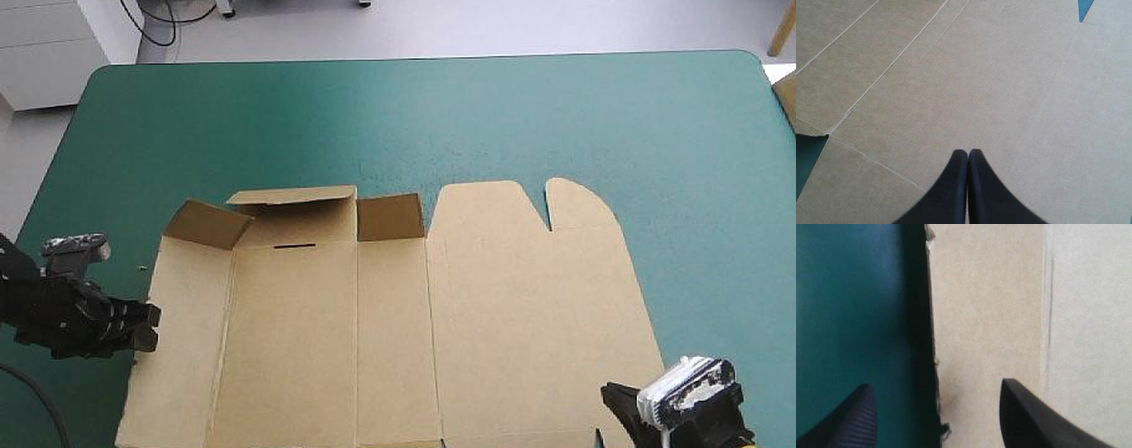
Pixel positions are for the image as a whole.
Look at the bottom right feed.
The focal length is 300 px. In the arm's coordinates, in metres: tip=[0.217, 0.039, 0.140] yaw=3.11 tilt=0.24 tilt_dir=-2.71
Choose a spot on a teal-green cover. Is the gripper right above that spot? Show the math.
Teal-green cover: at (815, 314)
Spot straight below the gripper: (913, 348)
Gap right in the picture ≈ -0.053 m
Gap up in the picture ≈ 0.025 m
Picture right, in the arm's axes = (cos(yaw), sin(yaw)) = (cos(3.11), sin(3.11)) = (-1.000, 0.032)
Picture up, in the arm's axes = (-sin(yaw), cos(yaw)) = (-0.032, -1.000)
Move = gap right × picture right + gap up × picture up = -0.053 × (-1.000, 0.032) + 0.025 × (-0.032, -1.000) = (0.052, -0.027) m
New position = tip + move = (0.217, 0.039) + (0.052, -0.027) = (0.269, 0.012) m
Distance to move = √(0.052² + (-0.027)²) = 0.059 m
Lined up (within 0.02 m)? 0.059 ≥ 0.02, so no
